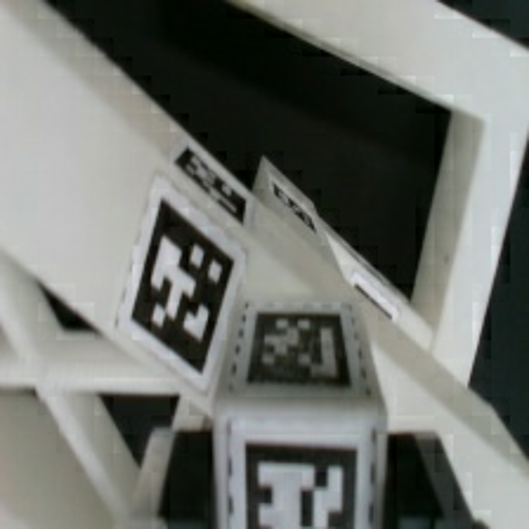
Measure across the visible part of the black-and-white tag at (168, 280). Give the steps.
True size ≈ 2.8 cm
Opposite edges: (132, 270), (232, 298)
Size in the image = √((232 - 132)² + (298 - 270)²) = 104 px
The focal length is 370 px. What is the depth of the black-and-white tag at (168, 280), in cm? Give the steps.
Depth = focal length × true size / size in the image = 370 × 2.8 / 104 = 10.0 cm
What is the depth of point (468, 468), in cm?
11.4
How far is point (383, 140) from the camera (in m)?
0.19
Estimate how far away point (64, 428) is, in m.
0.12
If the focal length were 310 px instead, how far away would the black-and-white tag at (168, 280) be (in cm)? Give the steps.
Depth = focal length × true size / size in the image = 310 × 2.8 / 104 = 8.3 cm
